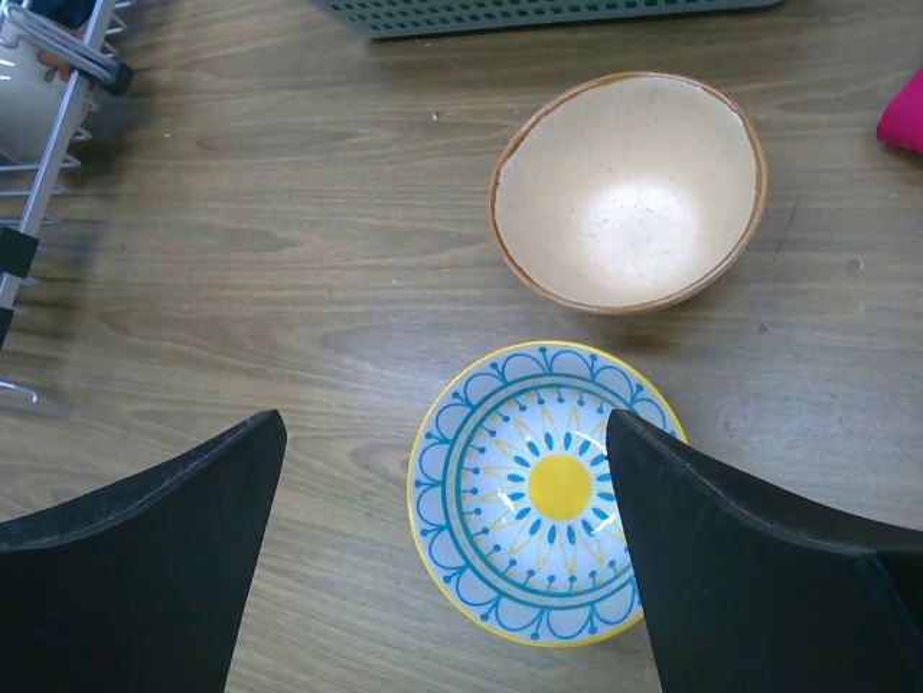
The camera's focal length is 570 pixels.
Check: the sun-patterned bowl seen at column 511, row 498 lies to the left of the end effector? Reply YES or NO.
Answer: NO
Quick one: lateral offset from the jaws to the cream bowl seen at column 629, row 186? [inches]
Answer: right 3.6
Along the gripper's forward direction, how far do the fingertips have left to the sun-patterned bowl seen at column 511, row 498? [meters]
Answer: 0.043
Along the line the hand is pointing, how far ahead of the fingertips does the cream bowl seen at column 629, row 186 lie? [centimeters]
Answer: 17.1
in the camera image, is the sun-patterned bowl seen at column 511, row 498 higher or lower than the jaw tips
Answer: lower
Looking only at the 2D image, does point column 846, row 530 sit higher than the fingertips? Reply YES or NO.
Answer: NO
